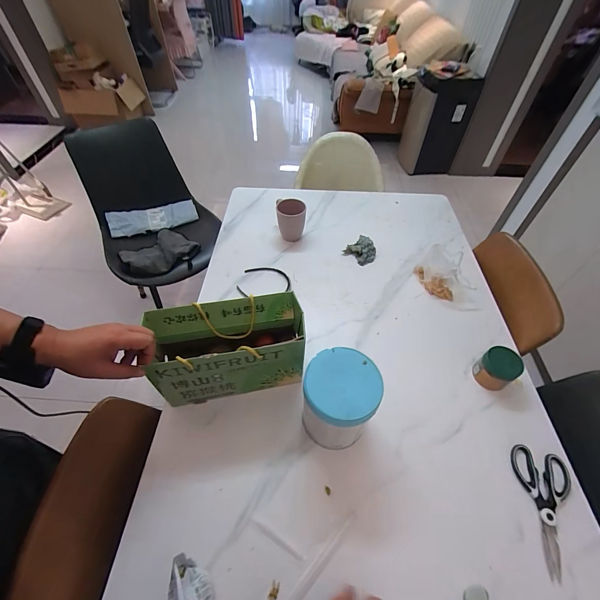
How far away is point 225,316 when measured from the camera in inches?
23.93

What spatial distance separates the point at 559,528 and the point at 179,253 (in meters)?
1.379

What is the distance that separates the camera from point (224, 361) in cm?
54.4

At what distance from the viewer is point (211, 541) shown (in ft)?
1.660

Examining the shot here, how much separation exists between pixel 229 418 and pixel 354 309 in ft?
1.319

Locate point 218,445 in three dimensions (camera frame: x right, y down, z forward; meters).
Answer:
(-0.171, 0.304, 0.644)

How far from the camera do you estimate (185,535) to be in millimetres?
512

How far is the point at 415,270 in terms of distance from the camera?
2.957 ft

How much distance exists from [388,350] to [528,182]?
165.4cm

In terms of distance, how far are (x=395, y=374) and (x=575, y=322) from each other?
1.073 metres

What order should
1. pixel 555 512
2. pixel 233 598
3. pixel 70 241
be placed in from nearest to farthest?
pixel 233 598
pixel 555 512
pixel 70 241

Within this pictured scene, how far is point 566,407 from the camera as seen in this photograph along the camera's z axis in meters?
0.645

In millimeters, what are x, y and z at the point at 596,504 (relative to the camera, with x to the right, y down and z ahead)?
(553, 381, 576)

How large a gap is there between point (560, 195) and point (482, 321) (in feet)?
3.815

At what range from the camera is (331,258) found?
3.049 feet

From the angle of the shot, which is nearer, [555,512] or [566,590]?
[566,590]

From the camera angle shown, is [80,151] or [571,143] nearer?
[80,151]

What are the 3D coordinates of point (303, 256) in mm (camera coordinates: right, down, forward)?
(12, -131, 932)

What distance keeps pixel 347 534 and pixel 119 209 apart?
4.555ft

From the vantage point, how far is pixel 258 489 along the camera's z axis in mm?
552

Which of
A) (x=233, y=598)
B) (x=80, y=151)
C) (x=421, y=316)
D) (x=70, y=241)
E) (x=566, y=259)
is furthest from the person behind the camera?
(x=70, y=241)

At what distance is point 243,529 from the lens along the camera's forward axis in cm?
51.6

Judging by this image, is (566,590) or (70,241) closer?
(566,590)
